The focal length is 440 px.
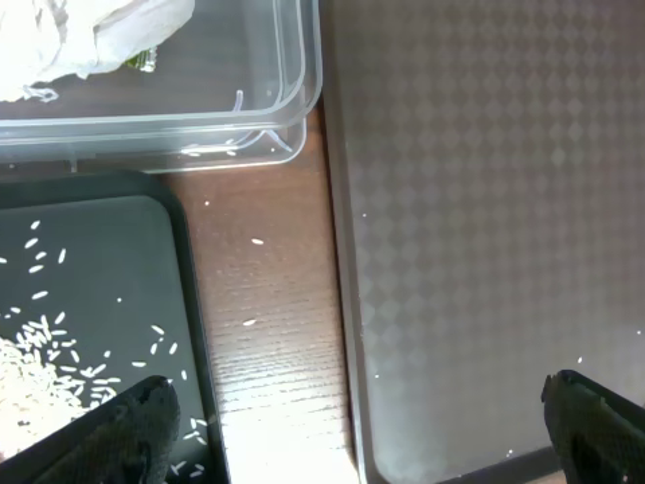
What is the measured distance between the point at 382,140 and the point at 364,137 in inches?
0.46

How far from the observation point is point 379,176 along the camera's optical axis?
27.1 centimetres

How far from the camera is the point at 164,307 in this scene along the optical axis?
0.244 m

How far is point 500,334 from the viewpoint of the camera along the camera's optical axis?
301 millimetres

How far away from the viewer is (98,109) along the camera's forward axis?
23.0 centimetres

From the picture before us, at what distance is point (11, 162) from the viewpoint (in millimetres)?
222

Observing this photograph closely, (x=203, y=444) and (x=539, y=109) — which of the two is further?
(x=539, y=109)

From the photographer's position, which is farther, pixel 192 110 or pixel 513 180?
pixel 513 180

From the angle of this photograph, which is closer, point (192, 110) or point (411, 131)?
point (192, 110)

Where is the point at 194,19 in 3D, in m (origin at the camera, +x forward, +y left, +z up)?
(0.239, 0.068, 0.119)

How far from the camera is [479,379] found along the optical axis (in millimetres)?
299

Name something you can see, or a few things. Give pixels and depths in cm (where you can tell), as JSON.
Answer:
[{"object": "black tray", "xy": [125, 230], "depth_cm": 23.7}, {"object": "clear tub", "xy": [286, 93]}, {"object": "white crumpled scrap", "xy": [32, 39], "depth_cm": 18.6}, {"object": "brown serving tray", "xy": [501, 202], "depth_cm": 29.4}]

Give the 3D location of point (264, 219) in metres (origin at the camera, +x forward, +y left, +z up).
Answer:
(0.257, 0.033, 0.013)

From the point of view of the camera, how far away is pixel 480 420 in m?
0.301

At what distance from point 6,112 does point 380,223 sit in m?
0.202

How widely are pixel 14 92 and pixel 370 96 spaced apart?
0.180 meters

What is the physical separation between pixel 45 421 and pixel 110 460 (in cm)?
19.6

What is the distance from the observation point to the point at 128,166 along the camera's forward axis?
9.24 inches
